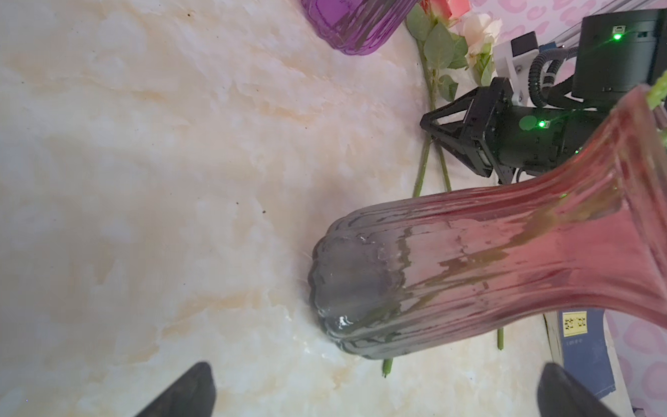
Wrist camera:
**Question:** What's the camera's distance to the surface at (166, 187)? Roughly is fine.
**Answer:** 22 cm.

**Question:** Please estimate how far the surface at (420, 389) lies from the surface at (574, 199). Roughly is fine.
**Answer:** 23 cm.

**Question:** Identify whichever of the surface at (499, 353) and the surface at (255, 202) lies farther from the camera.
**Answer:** The surface at (499, 353).

